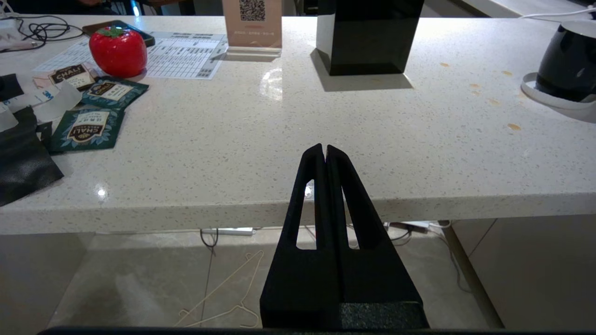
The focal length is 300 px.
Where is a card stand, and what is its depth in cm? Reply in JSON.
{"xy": [252, 23], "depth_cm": 55.3}
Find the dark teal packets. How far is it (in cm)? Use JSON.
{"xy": [88, 130], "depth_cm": 37.8}
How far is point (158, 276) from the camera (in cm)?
116.3
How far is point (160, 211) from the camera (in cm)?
30.7
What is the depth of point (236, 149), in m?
0.367
